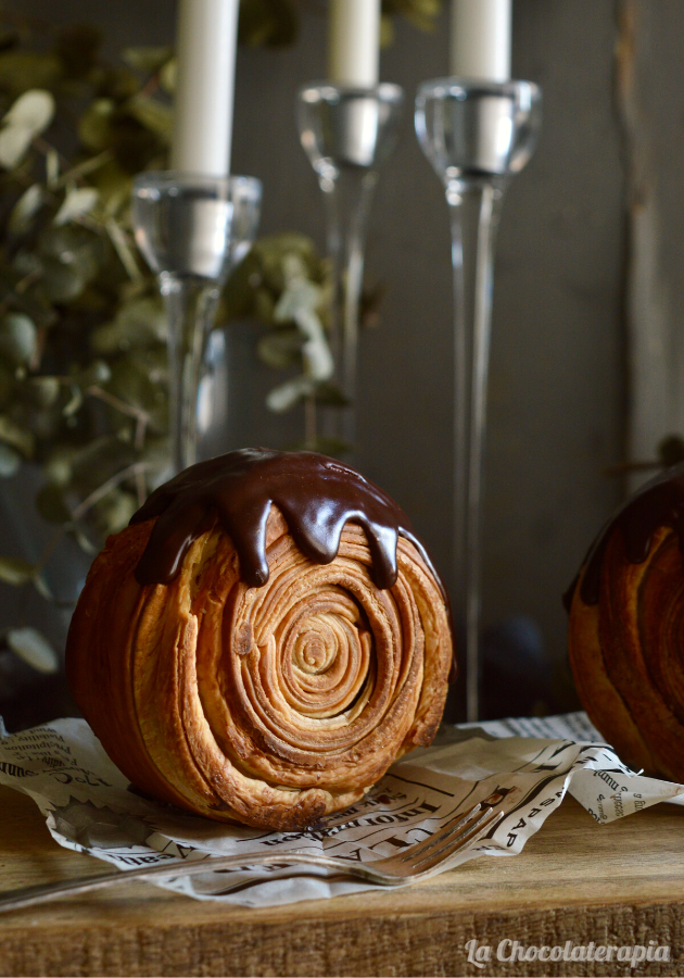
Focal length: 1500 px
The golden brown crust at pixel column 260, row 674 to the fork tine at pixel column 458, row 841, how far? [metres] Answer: Roughly 0.071m in a straight line.
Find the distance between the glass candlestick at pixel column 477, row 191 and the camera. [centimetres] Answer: Roughly 57.9cm from the viewpoint.
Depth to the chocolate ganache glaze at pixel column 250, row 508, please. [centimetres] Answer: 42.1cm, roughly.
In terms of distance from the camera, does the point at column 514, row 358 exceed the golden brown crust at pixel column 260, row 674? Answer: Yes
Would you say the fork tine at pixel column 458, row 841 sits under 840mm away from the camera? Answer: Yes
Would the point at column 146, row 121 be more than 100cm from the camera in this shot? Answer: No
